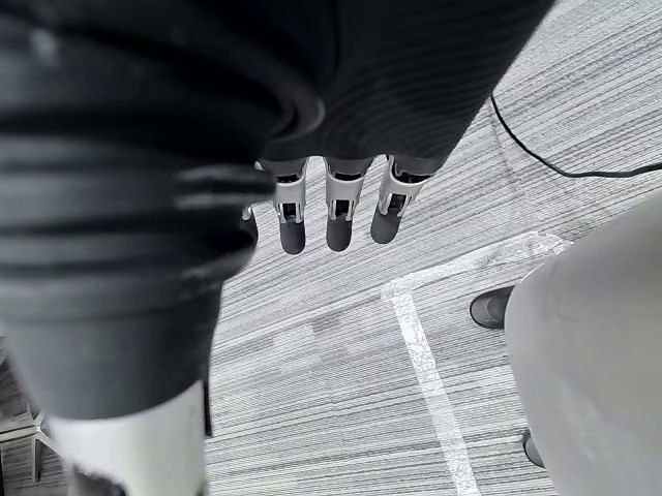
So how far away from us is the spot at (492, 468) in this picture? 50.8 centimetres
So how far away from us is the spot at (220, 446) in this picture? 75.2 centimetres
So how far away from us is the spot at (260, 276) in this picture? 73.7 centimetres
